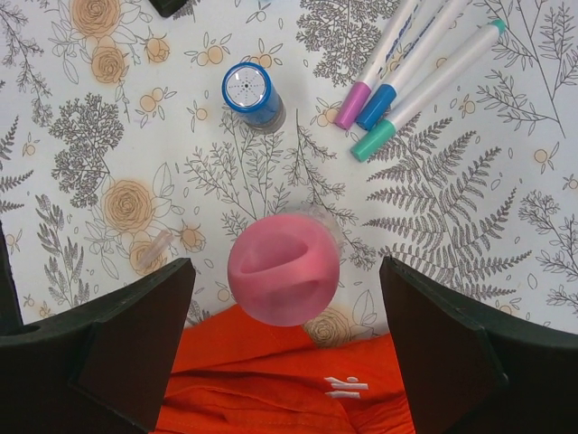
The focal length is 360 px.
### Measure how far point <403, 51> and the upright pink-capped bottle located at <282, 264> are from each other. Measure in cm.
19.1 cm

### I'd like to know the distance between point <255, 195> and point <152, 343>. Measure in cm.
15.8 cm

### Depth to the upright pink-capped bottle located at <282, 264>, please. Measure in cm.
12.4 cm

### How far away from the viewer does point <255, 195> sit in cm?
25.4 cm

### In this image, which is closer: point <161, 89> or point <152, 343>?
point <152, 343>

